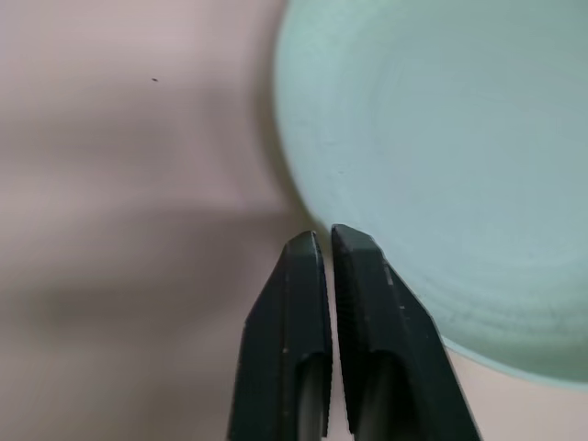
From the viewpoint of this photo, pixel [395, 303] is 2.6 inches away.
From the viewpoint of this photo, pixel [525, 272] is 5.0 inches away.
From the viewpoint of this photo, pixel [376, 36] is 5.3 inches away.
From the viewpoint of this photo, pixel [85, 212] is 4.6 inches away.
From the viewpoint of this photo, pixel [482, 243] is 4.9 inches away.
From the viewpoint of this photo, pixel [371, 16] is 5.4 inches away.
